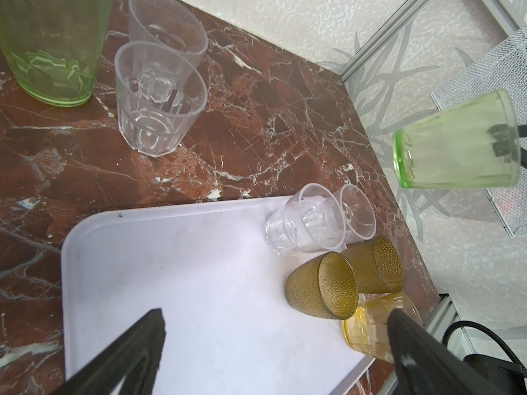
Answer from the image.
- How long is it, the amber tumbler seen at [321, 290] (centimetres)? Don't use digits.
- Nine centimetres.
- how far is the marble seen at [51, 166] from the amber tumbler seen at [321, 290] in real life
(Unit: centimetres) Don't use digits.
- Thirty centimetres.
